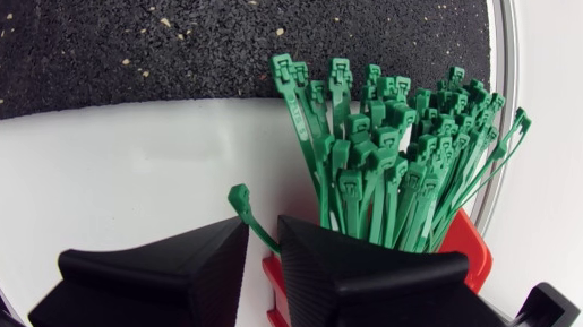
Any idea how far the spot at (x=452, y=18) is from the red box at (x=469, y=246)?
A) 33.7cm
B) 14.7cm
C) 22.3cm

C)

depth check: the spot at (x=223, y=41) vs the red box at (x=469, y=246), which is farther
A) the spot at (x=223, y=41)
B) the red box at (x=469, y=246)

B)

Is the spot at (x=387, y=214) in excess of 4.4cm from the lens?
A) Yes
B) No

A)

Less than 7cm between the lens and the spot at (x=213, y=149)?
A) Yes
B) No

B)

Determine whether the spot at (x=452, y=18) is positioned at a distance of less than 40cm from the camera.
A) Yes
B) No

A)

